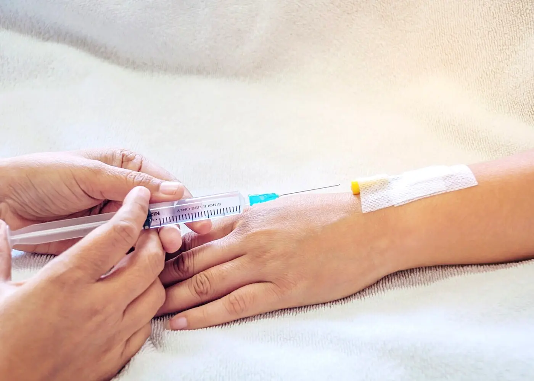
Query: Do you know how wide the syringe at (152, 218) is? Answer in centimeters. Round it. Answer in a sentence.
Result: A gripper closing on the syringe at (152, 218) needs an opening of about 1 cm.
Query: Which would measure longer end to end, the adhesive medical tape at (411, 186) or the needle at (311, 190)? Answer in a sentence.
Result: Out of the adhesive medical tape at (411, 186) and the needle at (311, 190), the one that is bigger in person is the adhesive medical tape.
Query: Okay, and how long is the syringe at (152, 218)? Answer in centimeters. Round it. Answer in a sentence.
Result: The actual length of the syringe at (152, 218) is close to 18 cm.
